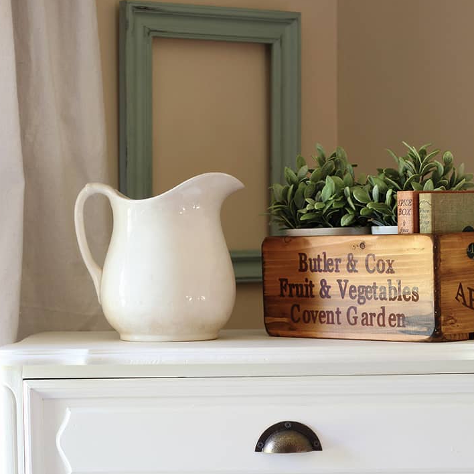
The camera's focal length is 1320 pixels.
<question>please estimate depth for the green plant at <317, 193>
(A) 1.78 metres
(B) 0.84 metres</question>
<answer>(A)</answer>
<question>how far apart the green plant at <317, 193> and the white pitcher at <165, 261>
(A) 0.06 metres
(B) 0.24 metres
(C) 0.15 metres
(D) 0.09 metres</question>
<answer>(B)</answer>
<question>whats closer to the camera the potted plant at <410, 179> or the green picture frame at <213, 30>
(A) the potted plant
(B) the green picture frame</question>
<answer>(A)</answer>
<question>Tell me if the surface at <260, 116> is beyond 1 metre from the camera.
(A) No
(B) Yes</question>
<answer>(B)</answer>
